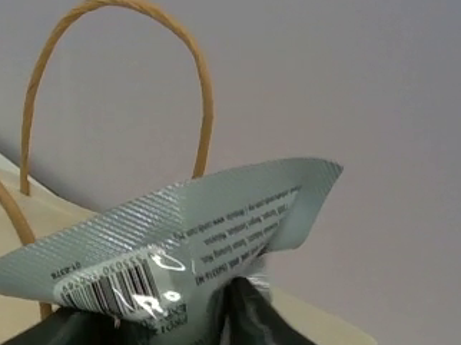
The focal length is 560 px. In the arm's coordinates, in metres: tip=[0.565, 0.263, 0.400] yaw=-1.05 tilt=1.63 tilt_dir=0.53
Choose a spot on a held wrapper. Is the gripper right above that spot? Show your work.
Held wrapper: pixel (166, 242)
Going straight down, the gripper lands at: (171, 291)
Error right in the image ≈ -0.004 m
Error up in the image ≈ -0.014 m (measured parallel to the ground, though from here the point appears above the landing spot)
Image right, in the arm's axes = (cos(yaw), sin(yaw)) = (cos(-1.05), sin(-1.05)) = (0.498, -0.867)
Image up, in the arm's axes = (-sin(yaw), cos(yaw)) = (0.867, 0.498)
Move = error right × image right + error up × image up = -0.004 × (0.498, -0.867) + (-0.014) × (0.867, 0.498) = (-0.014, -0.004) m
Goal = tip + move = (0.565, 0.263) + (-0.014, -0.004) = (0.551, 0.259) m
Distance to move = √((-0.014)² + (-0.004)²) = 0.015 m
Lined up (within 0.02 m)? 0.015 < 0.02, so yes
